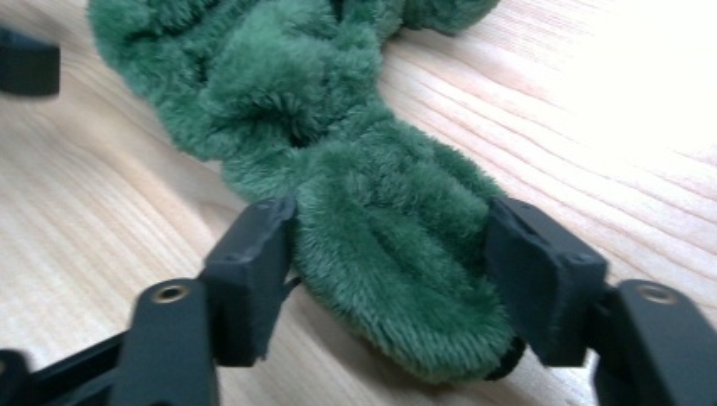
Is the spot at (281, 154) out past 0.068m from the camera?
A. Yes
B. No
A.
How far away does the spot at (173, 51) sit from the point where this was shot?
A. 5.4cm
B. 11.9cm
B.
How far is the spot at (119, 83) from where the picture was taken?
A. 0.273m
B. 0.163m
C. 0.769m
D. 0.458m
B.
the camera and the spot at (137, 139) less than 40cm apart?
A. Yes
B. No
A.
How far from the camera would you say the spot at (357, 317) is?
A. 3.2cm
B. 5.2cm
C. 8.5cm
C.
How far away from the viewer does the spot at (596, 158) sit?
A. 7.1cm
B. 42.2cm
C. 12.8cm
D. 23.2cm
C.
